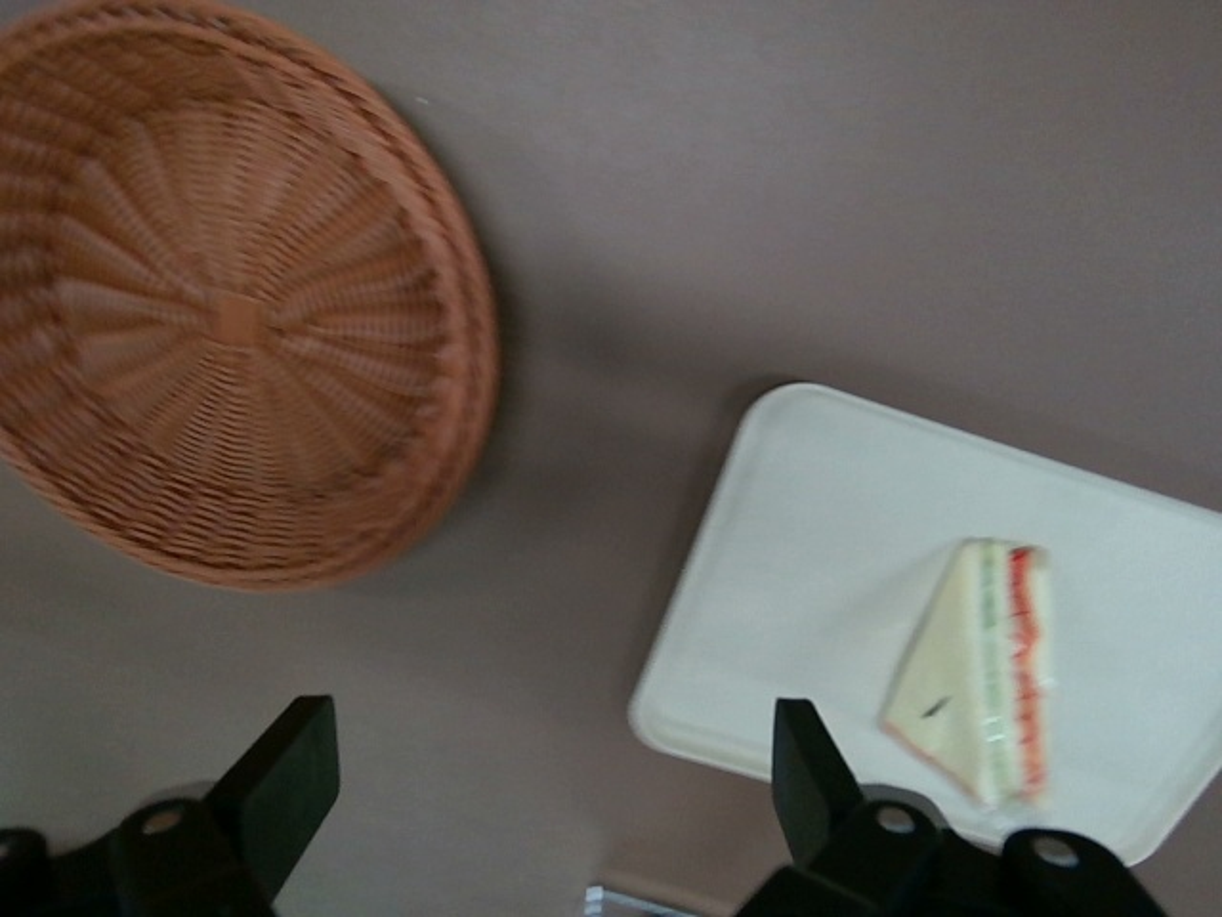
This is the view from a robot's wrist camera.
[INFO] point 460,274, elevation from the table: 58 mm
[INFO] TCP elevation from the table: 275 mm
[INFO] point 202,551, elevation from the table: 42 mm
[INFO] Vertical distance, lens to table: 409 mm
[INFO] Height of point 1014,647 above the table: 21 mm
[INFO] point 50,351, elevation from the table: 17 mm
